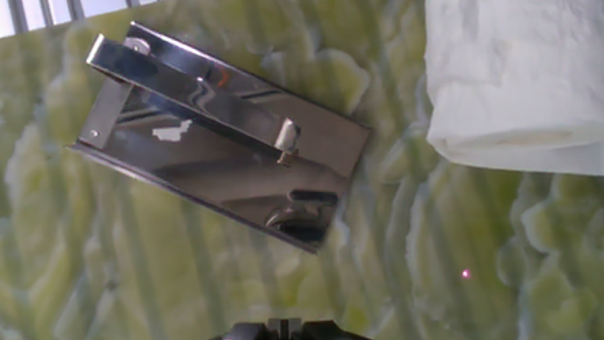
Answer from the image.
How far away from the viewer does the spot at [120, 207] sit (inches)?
16.4
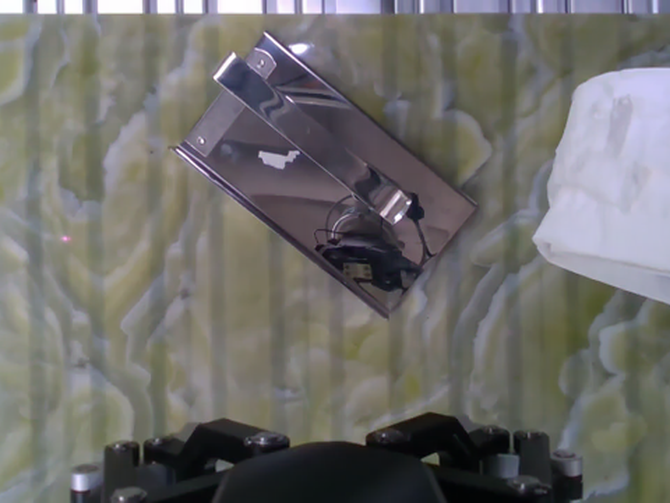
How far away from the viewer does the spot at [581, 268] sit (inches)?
16.5
